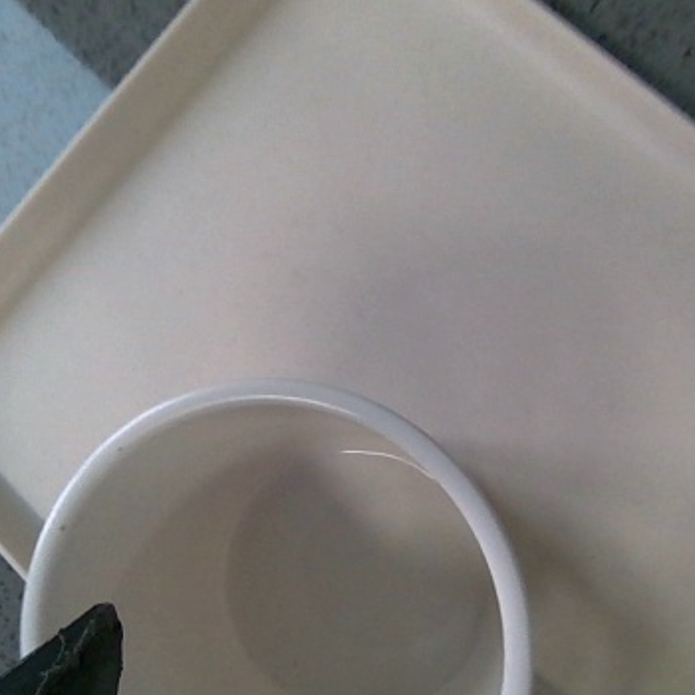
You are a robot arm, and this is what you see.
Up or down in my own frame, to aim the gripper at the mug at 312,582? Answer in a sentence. To aim directly at the mug at 312,582, the end effector must shift, in its own frame, down.
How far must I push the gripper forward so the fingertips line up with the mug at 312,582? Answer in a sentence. The forward offset of the mug at 312,582 from the gripper's fingertips along the gripper's pointing direction is 0.094 metres.
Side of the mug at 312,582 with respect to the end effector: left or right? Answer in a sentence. The lateral correction needed for the mug at 312,582 is to the left.
